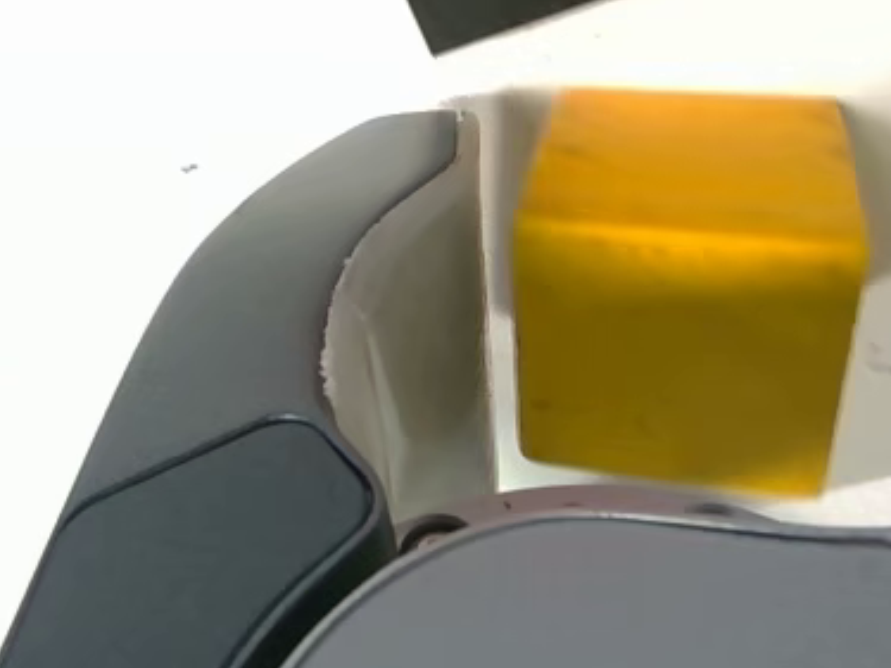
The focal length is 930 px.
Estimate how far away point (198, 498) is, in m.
0.07
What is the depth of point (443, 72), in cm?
14.7
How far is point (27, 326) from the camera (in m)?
0.20
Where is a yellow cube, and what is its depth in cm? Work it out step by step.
Location: (690, 234)
Opposite edges: (514, 284), (856, 299)
Apparent size = sqrt((856 - 514)**2 + (299 - 284)**2) = 342 px
True size ~ 3.9 cm
Depth = focal length * true size / apparent size = 930 * 3.9 / 342 = 10.6 cm
